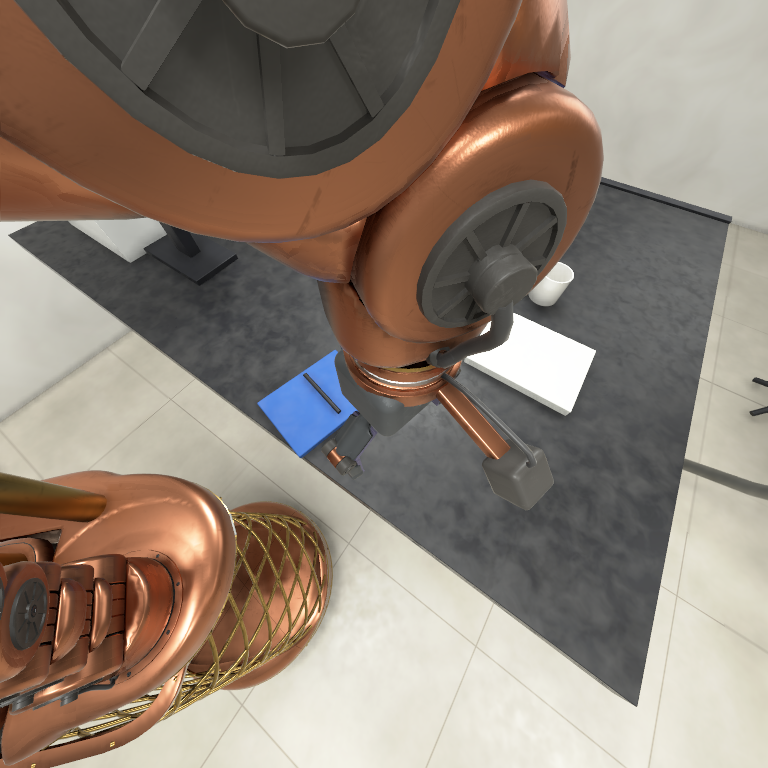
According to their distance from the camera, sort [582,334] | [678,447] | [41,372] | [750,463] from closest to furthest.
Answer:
[678,447]
[582,334]
[750,463]
[41,372]

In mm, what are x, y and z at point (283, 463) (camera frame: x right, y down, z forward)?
(-484, 383, 1449)

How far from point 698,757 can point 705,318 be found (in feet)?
4.69

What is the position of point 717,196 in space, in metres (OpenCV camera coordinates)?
(2.657, -1.494, 2.396)

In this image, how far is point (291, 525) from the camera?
113.7 centimetres

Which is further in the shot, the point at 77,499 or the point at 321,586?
the point at 321,586

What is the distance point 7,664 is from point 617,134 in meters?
3.88

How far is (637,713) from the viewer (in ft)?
3.41

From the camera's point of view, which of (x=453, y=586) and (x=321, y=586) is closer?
(x=321, y=586)

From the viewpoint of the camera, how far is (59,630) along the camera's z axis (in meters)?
0.33

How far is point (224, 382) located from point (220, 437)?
2.907 ft

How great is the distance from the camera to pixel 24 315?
4.634 ft

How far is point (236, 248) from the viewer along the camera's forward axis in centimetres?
103.4

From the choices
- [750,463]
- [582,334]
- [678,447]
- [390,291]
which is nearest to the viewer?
[390,291]

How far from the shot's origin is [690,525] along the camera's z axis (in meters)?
1.34

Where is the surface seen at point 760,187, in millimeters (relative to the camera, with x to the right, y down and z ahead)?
(2806, -1464, 2242)

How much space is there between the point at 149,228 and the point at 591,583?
4.982ft

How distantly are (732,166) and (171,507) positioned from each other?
3913 mm

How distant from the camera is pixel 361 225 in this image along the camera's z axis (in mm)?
65

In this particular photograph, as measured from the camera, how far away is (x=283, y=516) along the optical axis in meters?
1.10

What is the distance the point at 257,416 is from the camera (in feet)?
2.39

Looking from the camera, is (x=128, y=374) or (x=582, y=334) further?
(x=128, y=374)

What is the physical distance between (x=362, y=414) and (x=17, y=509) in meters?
0.60
